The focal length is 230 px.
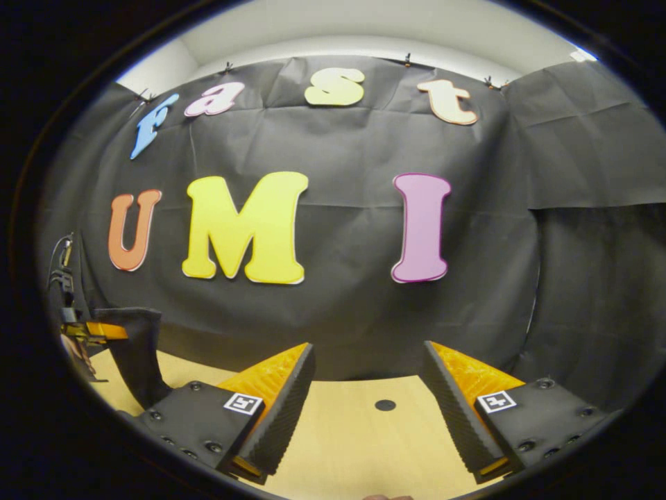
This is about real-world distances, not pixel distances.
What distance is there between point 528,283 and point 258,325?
2.696 ft

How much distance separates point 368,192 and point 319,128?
263mm

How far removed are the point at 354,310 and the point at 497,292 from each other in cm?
43.6

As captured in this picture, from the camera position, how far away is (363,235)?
0.539 meters

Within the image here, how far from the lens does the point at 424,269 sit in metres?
0.539

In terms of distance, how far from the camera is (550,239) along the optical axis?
46.9 centimetres

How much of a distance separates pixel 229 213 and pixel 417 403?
2.471 feet

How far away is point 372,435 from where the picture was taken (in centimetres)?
34.1

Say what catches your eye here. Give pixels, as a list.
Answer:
- table (352, 444)
- jeans (134, 351)
- cable (53, 251)

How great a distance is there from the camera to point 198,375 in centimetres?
53.7

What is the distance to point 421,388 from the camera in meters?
0.525

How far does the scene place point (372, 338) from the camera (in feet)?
1.845

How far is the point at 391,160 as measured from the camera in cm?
55.3

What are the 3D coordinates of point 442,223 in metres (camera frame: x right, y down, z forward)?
(0.277, -0.083, 0.532)

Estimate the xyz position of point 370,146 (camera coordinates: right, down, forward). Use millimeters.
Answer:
(93, -321, 561)
